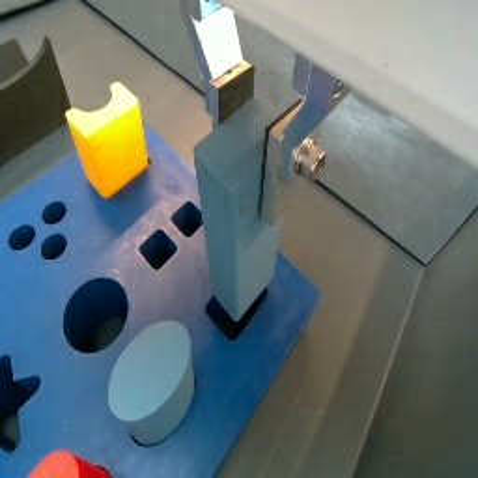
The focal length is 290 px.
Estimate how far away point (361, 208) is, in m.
0.324
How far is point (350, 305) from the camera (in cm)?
27.6
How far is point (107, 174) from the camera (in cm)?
23.5
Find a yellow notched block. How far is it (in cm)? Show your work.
Pixel: (111, 142)
Edges: (79, 150), (143, 129)
Span in pixels = sqrt((143 - 79)**2 + (150 - 129)**2) = 67 px
True span ~ 5.1 cm
Depth = focal length * true span / span in pixels = 290 * 5.1 / 67 = 22.1 cm
